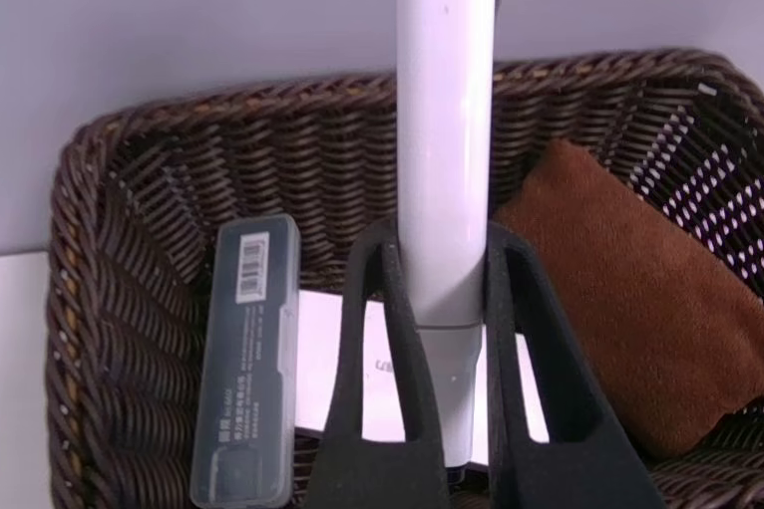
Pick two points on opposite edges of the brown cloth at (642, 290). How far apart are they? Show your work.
Actual size: about 13.1 cm
Edges: (545, 150), (728, 414)
Size in the image = sqrt((728 - 545)^2 + (414 - 150)^2) = 321 px
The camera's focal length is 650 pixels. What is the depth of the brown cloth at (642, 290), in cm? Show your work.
Distance = focal length * actual size / size in the image = 650 * 13.1 / 321 = 26.5 cm
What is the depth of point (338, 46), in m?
0.255
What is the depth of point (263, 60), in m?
0.254
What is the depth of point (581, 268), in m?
0.266
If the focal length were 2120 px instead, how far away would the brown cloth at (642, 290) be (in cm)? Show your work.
Distance = focal length * actual size / size in the image = 2120 * 13.1 / 321 = 86.5 cm
